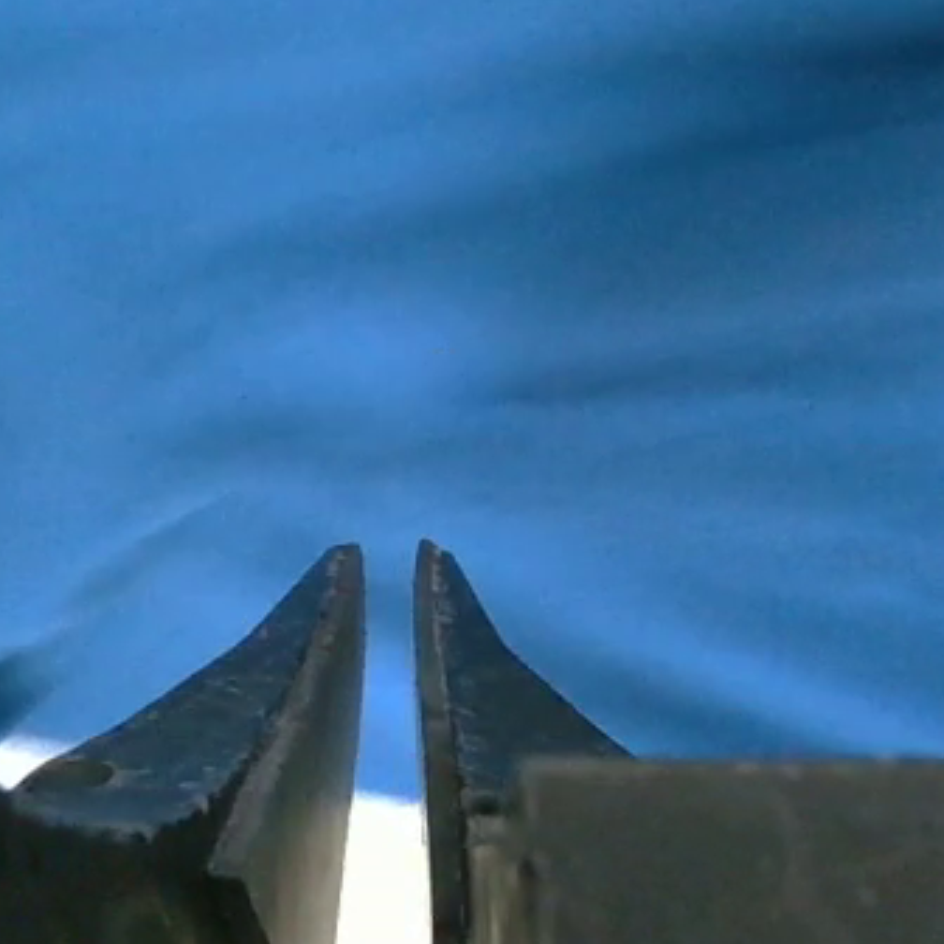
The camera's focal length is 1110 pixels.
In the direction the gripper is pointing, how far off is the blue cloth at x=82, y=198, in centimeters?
6.1
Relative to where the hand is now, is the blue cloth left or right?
left
